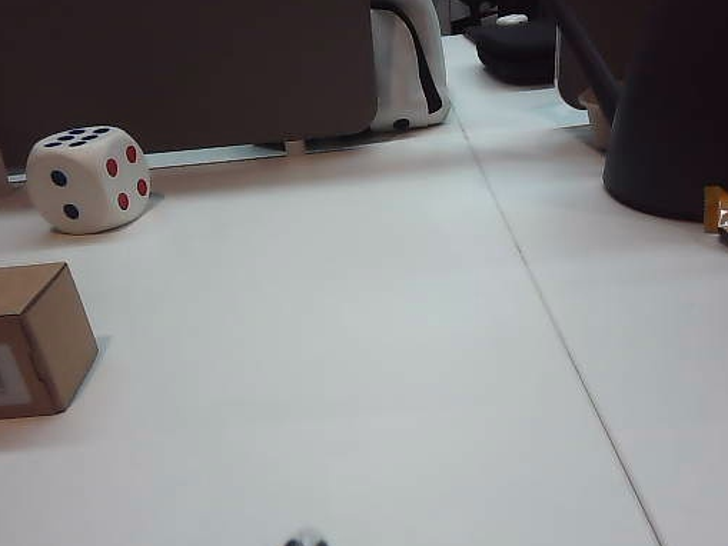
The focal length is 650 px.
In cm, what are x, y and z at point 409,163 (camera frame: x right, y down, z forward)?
(4.9, -11.7, 70.1)

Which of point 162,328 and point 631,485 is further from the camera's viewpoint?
point 162,328

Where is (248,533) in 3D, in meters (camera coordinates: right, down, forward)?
(-0.051, 0.115, 0.285)

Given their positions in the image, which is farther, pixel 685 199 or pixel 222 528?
pixel 685 199

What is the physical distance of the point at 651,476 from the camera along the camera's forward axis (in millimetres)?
291

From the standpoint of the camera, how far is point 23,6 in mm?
674

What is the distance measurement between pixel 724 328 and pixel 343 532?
10.10 inches

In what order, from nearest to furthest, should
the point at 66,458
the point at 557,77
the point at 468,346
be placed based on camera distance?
the point at 66,458 → the point at 468,346 → the point at 557,77

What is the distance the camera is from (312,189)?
660mm

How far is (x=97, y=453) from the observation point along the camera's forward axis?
343 mm

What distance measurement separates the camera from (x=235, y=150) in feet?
2.635

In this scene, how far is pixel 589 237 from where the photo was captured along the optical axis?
504 mm

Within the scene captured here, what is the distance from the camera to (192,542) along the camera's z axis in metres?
0.284

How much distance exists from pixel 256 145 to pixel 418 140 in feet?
0.672

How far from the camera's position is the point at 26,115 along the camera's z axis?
732mm

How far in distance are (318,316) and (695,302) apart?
0.796 feet

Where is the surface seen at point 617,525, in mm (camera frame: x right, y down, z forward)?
(106, 106, 270)

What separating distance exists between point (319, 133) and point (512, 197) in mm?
259

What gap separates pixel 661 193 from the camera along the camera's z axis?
516 millimetres

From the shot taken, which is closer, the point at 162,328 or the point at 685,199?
the point at 162,328

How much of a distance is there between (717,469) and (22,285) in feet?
1.236

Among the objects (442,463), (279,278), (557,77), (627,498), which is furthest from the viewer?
(557,77)

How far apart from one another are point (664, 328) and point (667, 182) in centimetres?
16.8
